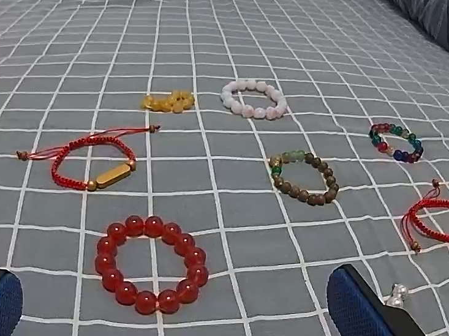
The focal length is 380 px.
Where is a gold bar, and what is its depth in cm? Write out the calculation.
Location: (117, 173)
Edge pixels: (96, 185), (129, 166)
Size in the image = √((129 − 96)² + (185 − 166)²) = 38 px
Physical size ≈ 3.0 cm
Depth = focal length × physical size / size in the image = 380 × 3.0 / 38 = 30.0 cm
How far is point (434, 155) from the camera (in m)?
0.341
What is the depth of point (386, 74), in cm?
48.4
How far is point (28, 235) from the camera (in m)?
0.245
